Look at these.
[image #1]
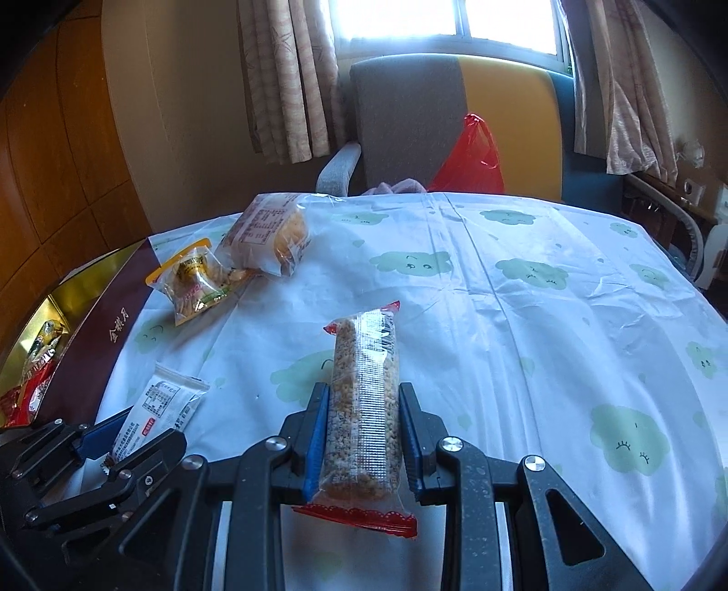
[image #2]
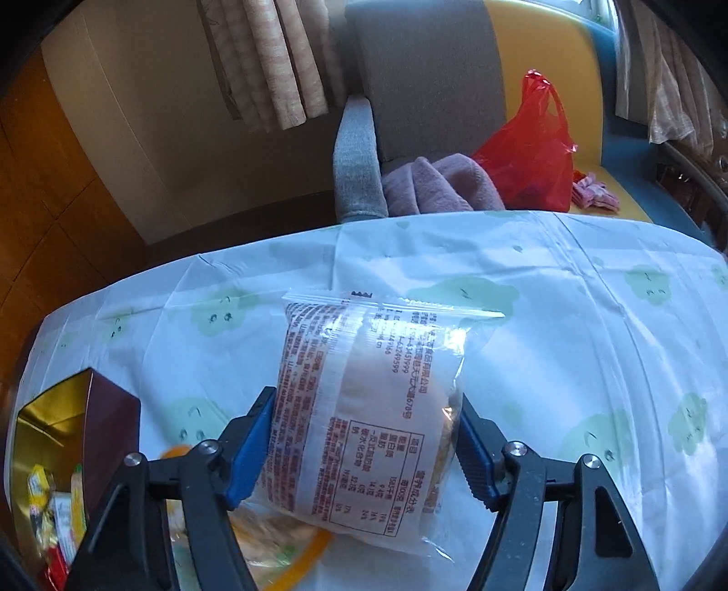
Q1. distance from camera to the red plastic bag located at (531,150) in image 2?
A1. It's roughly 32 centimeters from the lens.

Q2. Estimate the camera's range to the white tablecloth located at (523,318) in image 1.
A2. Maybe 17 centimeters.

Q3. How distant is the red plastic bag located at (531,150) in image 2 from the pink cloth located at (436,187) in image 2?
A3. Close to 18 centimeters.

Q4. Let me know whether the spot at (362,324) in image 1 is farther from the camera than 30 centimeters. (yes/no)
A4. no

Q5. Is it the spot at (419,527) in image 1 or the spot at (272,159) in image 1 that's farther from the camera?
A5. The spot at (272,159) in image 1 is the more distant one.

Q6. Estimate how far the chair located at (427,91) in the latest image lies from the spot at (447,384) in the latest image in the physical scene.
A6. My estimate is 77 centimeters.

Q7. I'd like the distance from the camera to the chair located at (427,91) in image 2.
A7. 53 centimeters from the camera.

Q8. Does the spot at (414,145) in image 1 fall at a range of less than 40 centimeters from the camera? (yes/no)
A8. no

